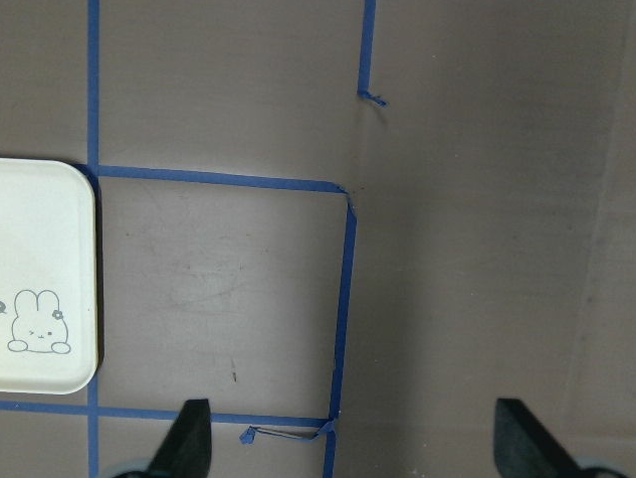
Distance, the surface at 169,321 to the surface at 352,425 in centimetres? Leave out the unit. 21.2
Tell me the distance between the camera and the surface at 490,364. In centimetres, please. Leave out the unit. 47.0
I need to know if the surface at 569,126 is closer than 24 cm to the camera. no
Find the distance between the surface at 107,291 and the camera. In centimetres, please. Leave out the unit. 44.7
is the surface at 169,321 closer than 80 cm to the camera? yes
